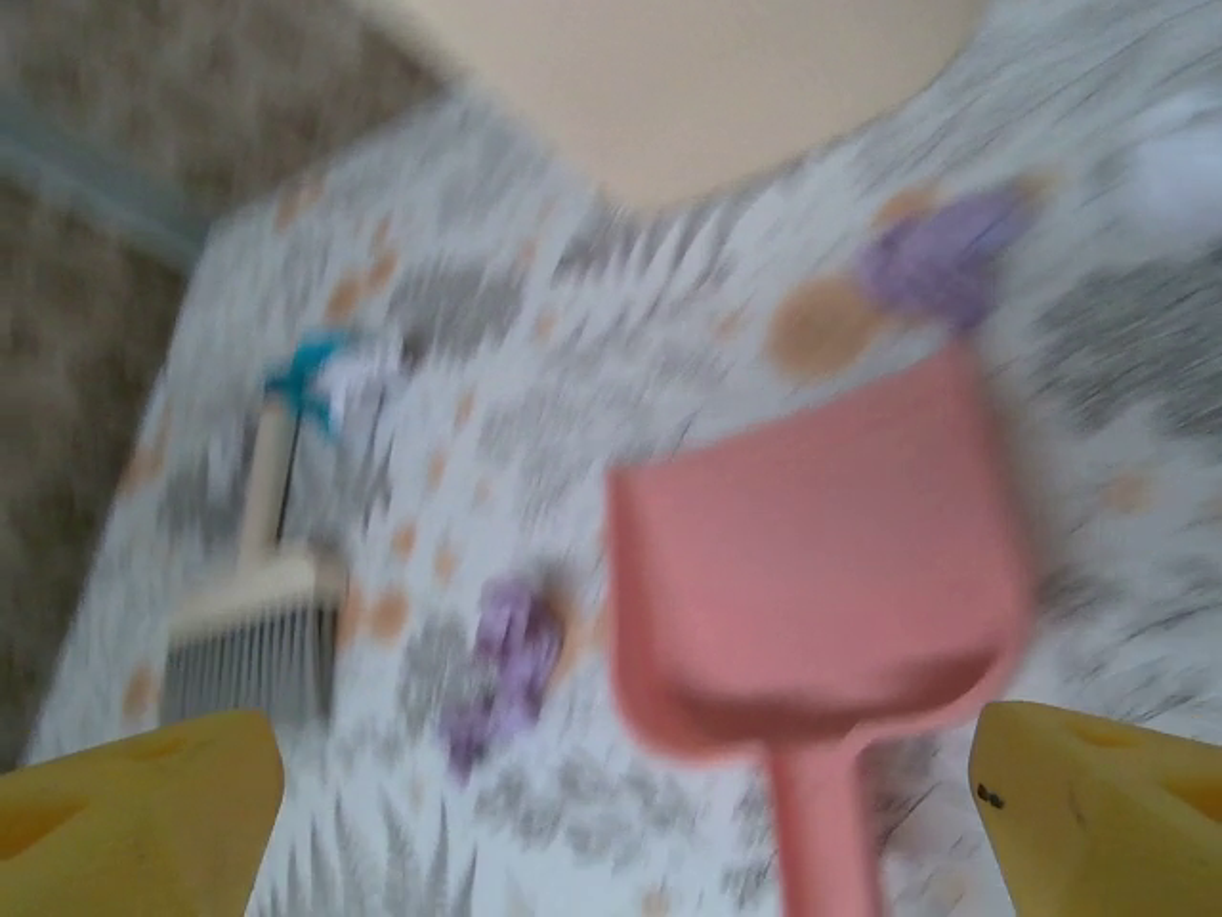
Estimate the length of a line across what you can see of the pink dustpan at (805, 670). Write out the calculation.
Actual span ≈ 13.1 cm
Endpoints: (637, 734), (1032, 585)
Apparent span = √((1032 − 637)² + (734 − 585)²) = 422 px
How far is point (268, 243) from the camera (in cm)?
64.4
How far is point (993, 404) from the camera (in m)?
0.247
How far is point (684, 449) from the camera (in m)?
0.313
